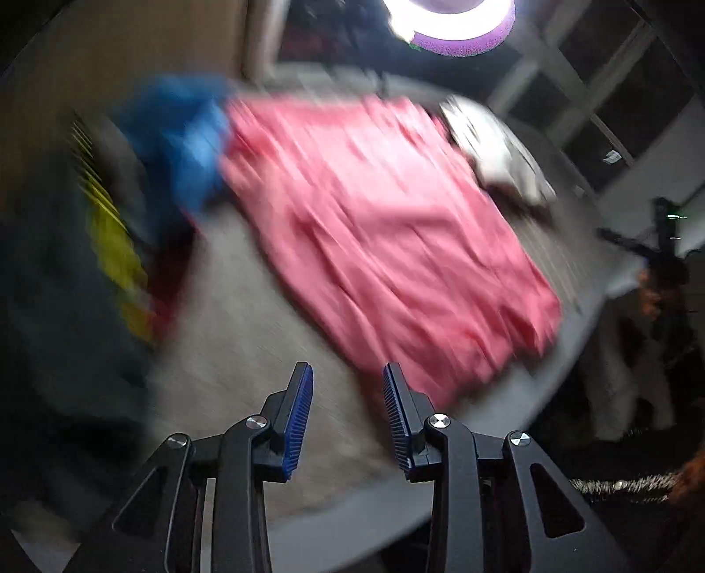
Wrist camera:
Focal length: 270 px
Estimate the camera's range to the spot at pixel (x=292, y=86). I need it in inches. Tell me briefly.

The spot at pixel (x=292, y=86) sits 17.7 inches from the camera.

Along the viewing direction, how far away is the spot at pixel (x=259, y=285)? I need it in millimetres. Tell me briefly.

The spot at pixel (x=259, y=285) sits 269 millimetres from the camera.

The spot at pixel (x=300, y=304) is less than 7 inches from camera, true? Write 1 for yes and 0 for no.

0

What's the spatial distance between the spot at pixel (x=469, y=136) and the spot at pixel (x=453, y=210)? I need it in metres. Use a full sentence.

The distance separating the spot at pixel (x=469, y=136) and the spot at pixel (x=453, y=210) is roughly 0.240 metres.

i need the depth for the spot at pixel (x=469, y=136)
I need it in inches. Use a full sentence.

From the viewpoint of this photo, the spot at pixel (x=469, y=136) is 18.4 inches away.

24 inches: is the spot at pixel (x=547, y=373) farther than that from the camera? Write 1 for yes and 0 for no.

0

